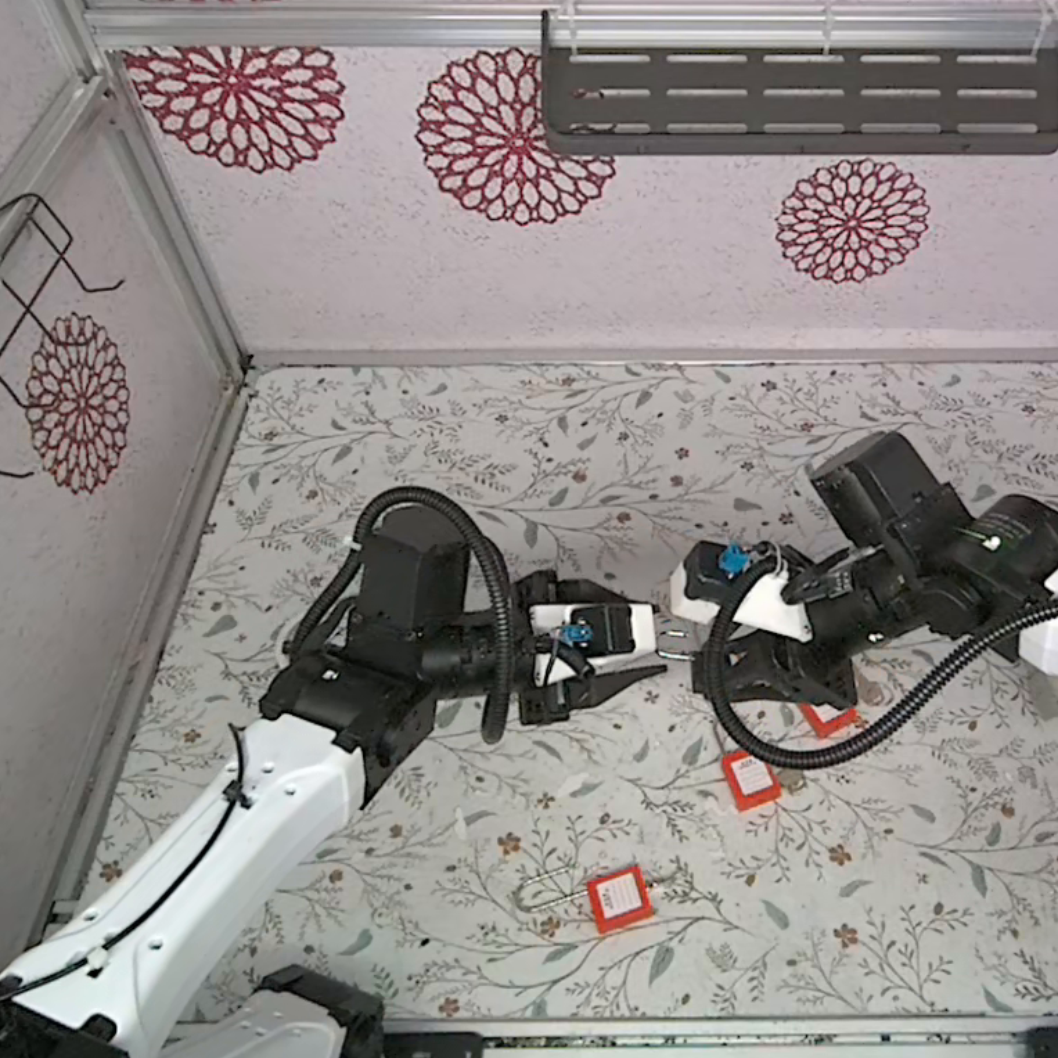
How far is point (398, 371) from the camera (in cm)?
122.0
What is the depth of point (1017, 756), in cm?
92.8
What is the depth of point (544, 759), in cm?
92.4
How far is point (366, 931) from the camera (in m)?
0.830
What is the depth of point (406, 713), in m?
0.589
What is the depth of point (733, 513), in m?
1.098
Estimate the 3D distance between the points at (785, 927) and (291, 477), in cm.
68.6
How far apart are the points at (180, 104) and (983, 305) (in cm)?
90.3
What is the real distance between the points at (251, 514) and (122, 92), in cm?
43.1
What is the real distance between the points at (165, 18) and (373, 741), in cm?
72.2
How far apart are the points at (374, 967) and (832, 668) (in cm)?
45.2
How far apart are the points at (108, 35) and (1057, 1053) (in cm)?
116.5
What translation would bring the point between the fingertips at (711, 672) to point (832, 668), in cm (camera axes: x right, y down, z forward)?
7.9, -1.6, -6.4
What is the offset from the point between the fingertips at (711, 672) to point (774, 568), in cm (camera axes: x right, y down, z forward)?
3.6, -8.7, -10.6
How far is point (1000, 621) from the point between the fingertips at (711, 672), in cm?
25.0
